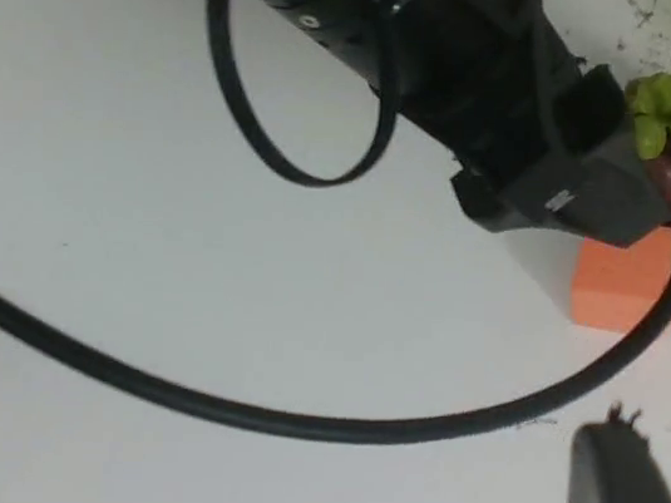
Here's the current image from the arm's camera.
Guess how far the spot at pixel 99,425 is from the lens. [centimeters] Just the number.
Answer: 52.0
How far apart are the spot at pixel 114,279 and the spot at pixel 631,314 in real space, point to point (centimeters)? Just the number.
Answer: 24.7
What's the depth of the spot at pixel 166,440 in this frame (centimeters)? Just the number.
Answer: 50.9
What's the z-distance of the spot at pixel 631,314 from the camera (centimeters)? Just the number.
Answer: 47.1
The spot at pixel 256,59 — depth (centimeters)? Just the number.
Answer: 61.3
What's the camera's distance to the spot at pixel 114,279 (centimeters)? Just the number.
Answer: 56.0
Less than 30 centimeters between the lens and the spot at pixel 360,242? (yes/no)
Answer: No.
